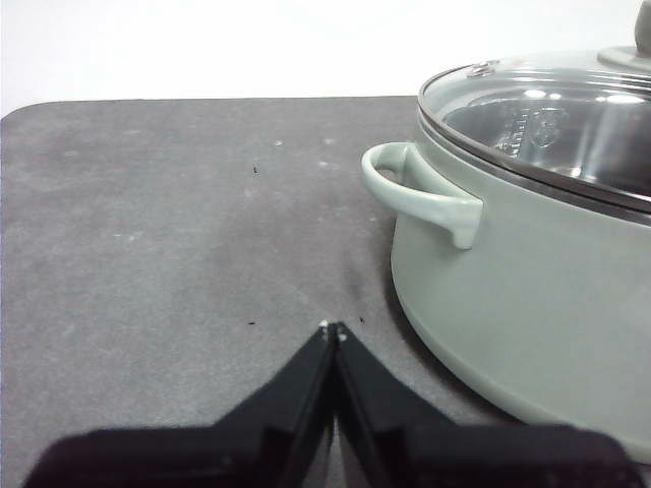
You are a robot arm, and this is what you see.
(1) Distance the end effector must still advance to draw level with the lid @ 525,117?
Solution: 216 mm
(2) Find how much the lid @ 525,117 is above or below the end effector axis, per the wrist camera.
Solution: Up: 42 mm
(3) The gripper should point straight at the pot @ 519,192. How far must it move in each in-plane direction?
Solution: Right: 73 mm, up: 27 mm
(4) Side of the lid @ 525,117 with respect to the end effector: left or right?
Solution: Right
